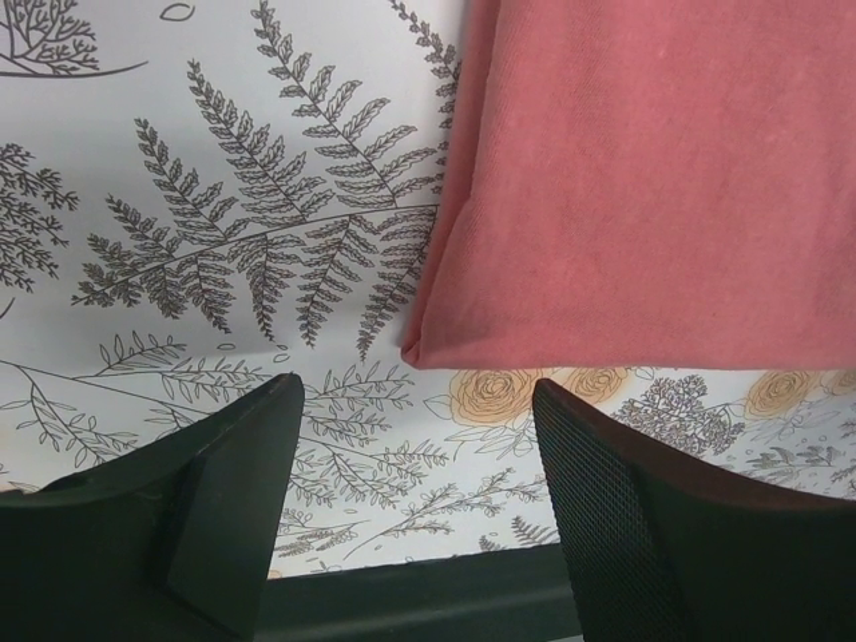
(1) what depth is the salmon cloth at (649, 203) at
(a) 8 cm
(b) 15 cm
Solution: b
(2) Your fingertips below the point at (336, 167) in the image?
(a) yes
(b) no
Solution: a
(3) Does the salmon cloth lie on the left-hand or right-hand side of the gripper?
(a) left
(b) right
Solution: b
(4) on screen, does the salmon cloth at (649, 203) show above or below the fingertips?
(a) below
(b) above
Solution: b
